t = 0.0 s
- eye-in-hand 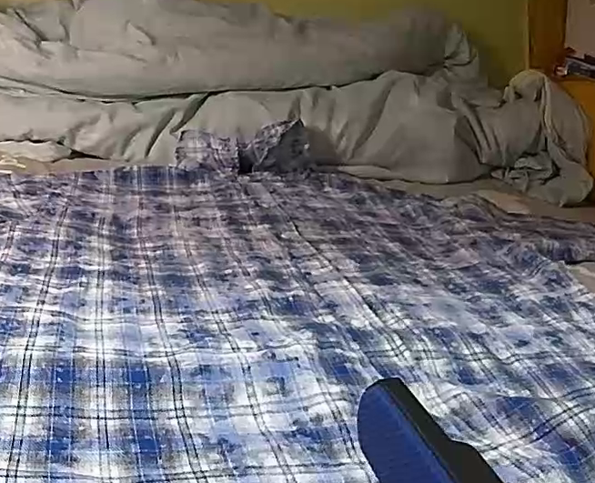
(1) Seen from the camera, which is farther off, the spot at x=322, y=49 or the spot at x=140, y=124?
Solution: The spot at x=322, y=49, by depth.
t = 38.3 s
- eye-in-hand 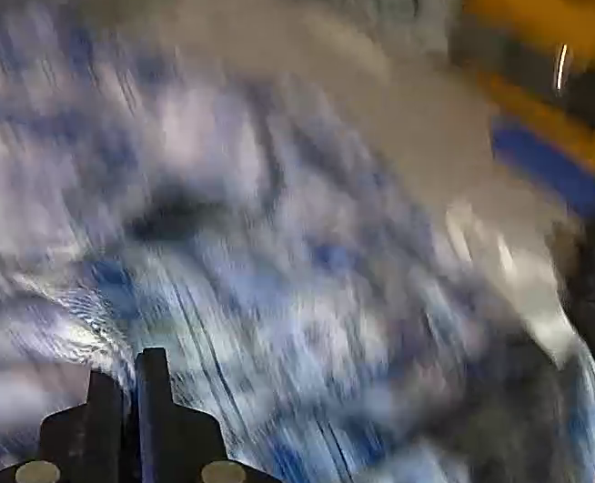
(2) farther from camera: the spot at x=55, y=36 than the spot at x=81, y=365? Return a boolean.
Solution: true
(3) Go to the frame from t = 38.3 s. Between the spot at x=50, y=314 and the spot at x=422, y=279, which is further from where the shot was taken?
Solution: I think the spot at x=422, y=279.
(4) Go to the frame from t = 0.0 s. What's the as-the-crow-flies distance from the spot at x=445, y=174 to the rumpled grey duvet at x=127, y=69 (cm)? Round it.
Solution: 58 centimeters or so.
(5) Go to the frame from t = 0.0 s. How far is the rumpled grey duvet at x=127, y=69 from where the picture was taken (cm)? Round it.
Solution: The rumpled grey duvet at x=127, y=69 sits about 80 centimeters away.
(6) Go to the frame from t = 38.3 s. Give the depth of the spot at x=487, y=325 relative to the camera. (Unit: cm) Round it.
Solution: It's roughly 31 centimeters from the lens.
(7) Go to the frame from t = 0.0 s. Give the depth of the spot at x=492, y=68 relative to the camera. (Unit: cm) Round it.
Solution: About 148 centimeters.
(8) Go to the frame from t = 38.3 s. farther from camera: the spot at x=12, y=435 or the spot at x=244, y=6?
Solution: I think the spot at x=244, y=6.
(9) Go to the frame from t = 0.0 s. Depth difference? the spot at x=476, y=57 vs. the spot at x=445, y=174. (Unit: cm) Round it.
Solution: Something like 31 centimeters.
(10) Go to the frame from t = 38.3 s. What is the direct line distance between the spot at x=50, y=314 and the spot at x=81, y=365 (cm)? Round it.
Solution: Just about 2 centimeters.
